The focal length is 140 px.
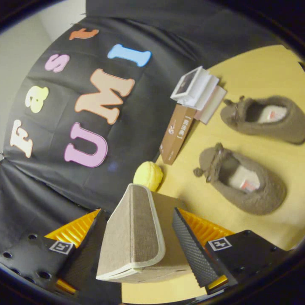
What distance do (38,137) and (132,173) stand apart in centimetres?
82.8

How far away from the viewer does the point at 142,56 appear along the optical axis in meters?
0.741

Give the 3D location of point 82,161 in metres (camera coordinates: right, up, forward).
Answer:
(-0.504, -0.069, 0.917)

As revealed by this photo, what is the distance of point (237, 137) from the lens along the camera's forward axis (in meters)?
0.300

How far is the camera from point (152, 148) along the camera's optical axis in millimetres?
947

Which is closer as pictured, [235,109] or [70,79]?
[235,109]

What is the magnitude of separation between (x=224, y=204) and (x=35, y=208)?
1113 mm

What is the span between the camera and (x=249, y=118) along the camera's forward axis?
0.215 metres

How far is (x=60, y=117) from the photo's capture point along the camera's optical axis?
0.801 m

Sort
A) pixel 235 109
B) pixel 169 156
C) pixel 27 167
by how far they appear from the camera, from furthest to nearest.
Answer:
pixel 27 167 > pixel 169 156 > pixel 235 109

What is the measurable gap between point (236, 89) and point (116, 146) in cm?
79.7

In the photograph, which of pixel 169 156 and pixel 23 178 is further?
pixel 23 178

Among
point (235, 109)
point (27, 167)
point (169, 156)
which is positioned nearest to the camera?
point (235, 109)

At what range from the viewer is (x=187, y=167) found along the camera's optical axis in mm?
458

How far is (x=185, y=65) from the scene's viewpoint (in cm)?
78.9

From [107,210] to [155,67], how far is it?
4.213ft

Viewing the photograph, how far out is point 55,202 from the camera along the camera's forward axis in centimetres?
80.6

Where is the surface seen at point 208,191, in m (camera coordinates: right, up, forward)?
(0.140, -0.109, 0.313)

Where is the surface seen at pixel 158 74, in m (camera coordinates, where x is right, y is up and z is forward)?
(0.051, 0.600, 0.799)

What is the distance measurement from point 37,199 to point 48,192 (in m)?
0.125

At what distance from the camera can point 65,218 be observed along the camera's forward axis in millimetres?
741

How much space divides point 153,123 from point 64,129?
634 millimetres

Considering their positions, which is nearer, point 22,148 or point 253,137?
point 253,137
